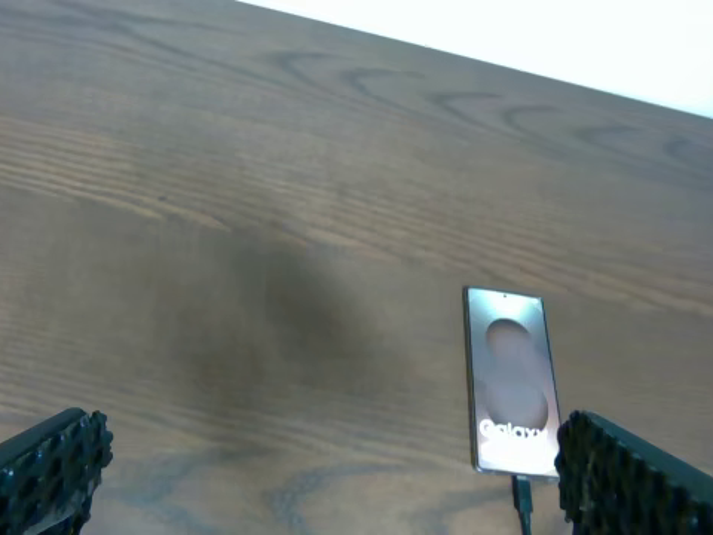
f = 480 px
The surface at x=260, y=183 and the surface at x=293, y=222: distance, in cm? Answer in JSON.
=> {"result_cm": 5.3}
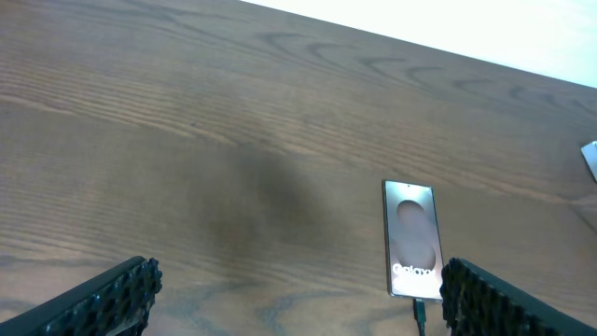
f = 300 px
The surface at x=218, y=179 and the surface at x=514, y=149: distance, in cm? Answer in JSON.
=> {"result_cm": 52.3}
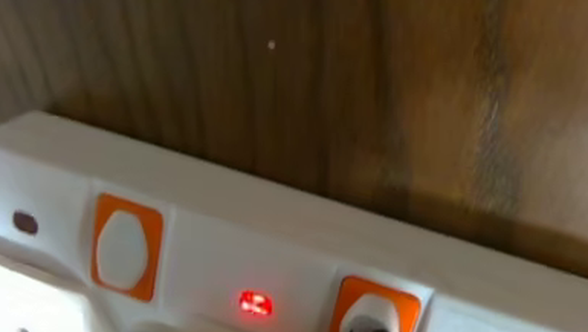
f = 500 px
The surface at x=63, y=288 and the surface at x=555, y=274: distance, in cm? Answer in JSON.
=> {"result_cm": 10.7}
